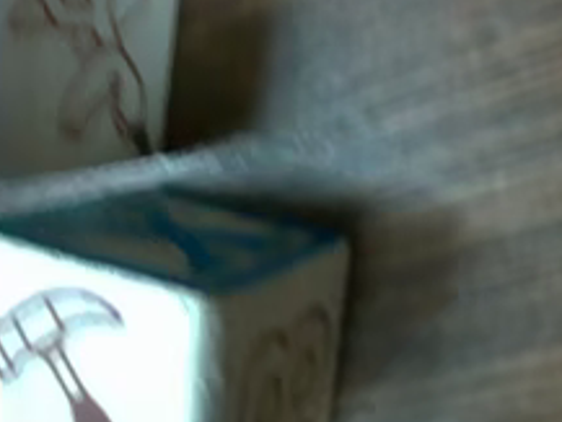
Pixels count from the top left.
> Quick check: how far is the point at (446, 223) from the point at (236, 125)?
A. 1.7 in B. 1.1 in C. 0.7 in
B
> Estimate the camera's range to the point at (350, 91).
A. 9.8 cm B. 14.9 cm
A
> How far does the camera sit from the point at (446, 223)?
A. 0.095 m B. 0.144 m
A
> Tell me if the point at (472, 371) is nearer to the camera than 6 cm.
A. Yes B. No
B
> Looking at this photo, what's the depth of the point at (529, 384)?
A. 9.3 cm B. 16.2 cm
A
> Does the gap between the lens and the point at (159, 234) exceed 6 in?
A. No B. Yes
A
